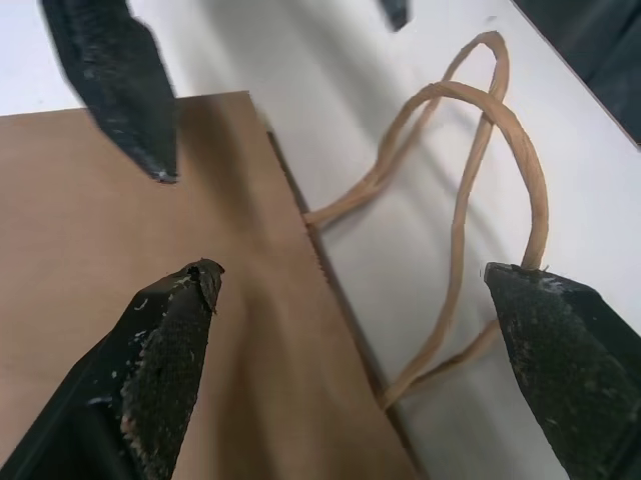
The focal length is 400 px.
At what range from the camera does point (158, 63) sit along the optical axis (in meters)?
0.10

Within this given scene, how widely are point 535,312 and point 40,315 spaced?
11.4 cm

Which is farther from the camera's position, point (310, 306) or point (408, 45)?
point (408, 45)

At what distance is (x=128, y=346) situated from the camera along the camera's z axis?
2.48 inches

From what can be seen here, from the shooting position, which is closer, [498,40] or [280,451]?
[280,451]

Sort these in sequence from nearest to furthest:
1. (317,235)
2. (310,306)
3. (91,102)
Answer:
(91,102)
(310,306)
(317,235)

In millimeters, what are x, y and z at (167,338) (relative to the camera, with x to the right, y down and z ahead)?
(-27, 17, 70)

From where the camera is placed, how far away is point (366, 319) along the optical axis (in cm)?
15.6

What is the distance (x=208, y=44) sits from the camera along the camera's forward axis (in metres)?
0.23

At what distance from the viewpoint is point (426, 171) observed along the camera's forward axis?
163 millimetres

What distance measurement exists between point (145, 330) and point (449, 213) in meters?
0.12

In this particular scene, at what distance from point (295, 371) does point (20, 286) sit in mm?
74

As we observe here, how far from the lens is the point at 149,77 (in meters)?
0.10

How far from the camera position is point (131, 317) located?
0.226 feet

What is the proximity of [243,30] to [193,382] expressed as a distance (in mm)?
204

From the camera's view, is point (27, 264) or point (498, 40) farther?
point (498, 40)

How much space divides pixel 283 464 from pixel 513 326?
0.208ft

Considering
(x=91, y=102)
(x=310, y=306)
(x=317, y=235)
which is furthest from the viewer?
(x=317, y=235)

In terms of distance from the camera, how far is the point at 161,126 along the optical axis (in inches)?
3.83

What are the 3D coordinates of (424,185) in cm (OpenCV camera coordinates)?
(4.2, -2.3, 16.2)

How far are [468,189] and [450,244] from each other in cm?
2.3

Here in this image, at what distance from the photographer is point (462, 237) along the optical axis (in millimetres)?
152

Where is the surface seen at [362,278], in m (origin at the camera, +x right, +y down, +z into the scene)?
(0.016, 0.015, 0.162)
